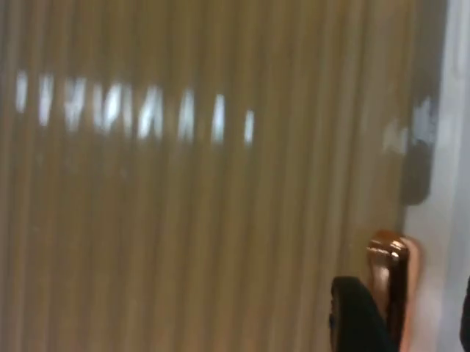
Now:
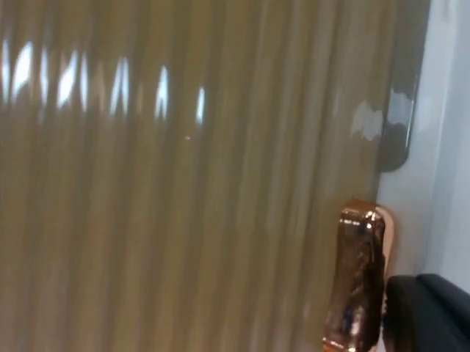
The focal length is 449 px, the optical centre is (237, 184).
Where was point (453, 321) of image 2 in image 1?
on the gripper
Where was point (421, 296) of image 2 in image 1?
on the gripper
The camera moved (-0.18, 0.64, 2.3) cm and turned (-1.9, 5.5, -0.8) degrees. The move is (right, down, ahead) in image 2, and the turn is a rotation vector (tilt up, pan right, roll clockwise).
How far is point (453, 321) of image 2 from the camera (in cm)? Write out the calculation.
In image 1: it moves with the camera, so can't triangulate
Depth by eye ≈ 9.3 cm
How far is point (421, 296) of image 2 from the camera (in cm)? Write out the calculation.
In image 1: it moves with the camera, so can't triangulate
Depth by eye ≈ 10.3 cm
